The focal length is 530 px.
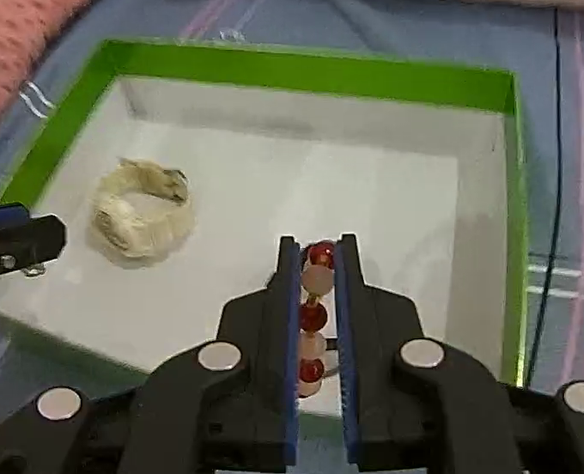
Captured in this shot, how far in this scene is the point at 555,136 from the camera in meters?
0.336

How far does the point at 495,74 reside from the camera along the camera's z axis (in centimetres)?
27.8

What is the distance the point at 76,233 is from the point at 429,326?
9.01 inches

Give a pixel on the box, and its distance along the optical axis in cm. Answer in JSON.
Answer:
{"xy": [514, 195], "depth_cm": 25.1}

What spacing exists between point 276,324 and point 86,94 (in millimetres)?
290

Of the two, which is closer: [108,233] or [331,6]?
[108,233]

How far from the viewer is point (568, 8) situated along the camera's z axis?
0.416 metres

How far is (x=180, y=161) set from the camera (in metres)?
0.359

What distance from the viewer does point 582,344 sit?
0.259 m

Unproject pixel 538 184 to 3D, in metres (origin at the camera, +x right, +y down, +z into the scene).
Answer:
(0.160, -0.029, 0.317)

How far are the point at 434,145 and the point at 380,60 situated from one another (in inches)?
2.93

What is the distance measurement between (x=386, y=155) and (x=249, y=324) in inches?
10.49

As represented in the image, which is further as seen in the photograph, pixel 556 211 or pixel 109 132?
pixel 109 132

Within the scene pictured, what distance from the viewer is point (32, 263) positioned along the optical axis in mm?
188

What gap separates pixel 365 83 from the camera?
0.309 metres

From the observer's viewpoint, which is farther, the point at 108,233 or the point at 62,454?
the point at 108,233

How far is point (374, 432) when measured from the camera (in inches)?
2.85

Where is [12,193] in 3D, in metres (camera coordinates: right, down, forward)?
(-0.162, -0.018, 0.277)
